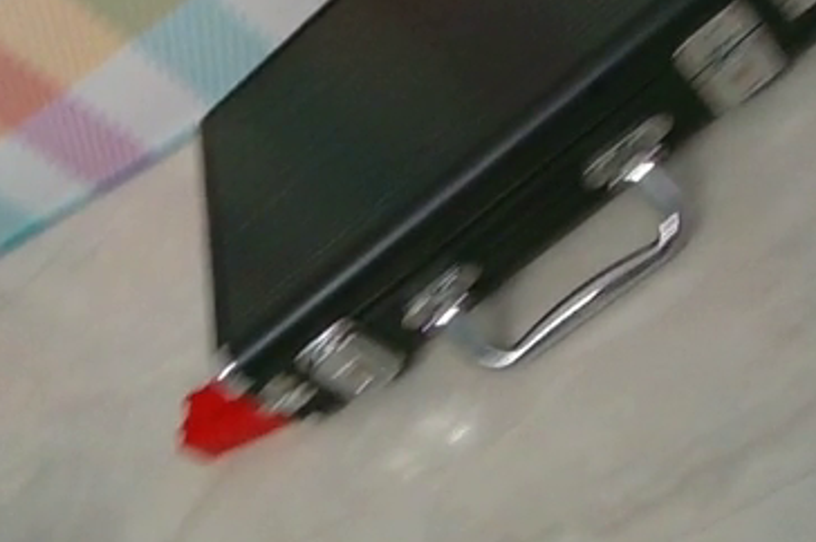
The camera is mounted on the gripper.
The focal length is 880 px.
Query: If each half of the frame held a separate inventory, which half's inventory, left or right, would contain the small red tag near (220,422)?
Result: left
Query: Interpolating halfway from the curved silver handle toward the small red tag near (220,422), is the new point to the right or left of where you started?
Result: left
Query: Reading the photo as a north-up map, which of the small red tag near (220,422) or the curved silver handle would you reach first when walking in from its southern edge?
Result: the small red tag
